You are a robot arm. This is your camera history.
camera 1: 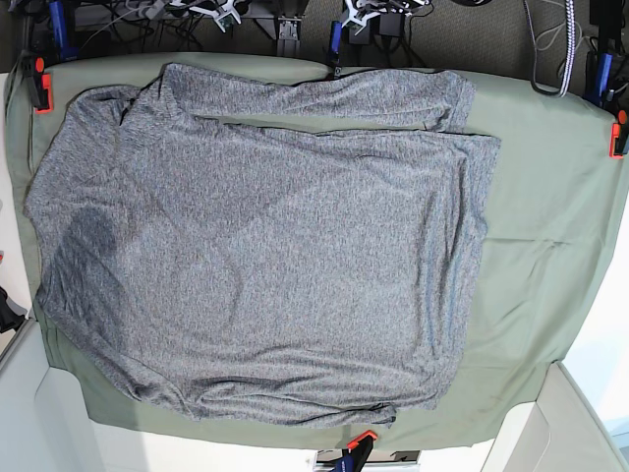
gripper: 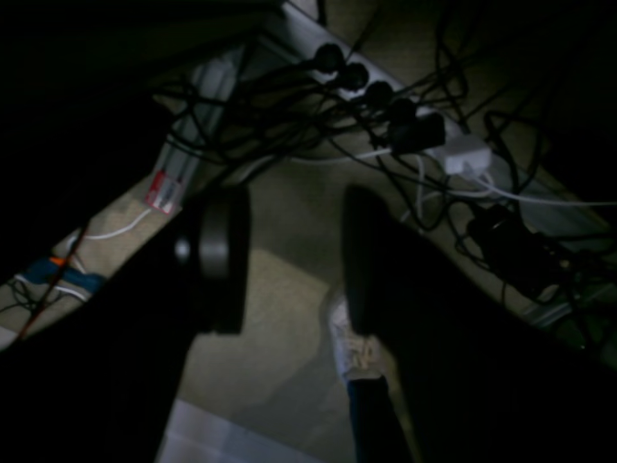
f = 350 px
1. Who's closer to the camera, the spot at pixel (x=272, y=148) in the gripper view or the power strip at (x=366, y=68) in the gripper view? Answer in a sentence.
The power strip at (x=366, y=68) in the gripper view is closer.
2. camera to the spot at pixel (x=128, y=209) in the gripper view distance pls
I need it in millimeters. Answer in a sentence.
Its depth is about 756 millimetres.
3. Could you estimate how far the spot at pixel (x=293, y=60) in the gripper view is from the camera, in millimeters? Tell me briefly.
Around 576 millimetres.
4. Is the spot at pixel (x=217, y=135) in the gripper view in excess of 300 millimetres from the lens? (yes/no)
Yes.
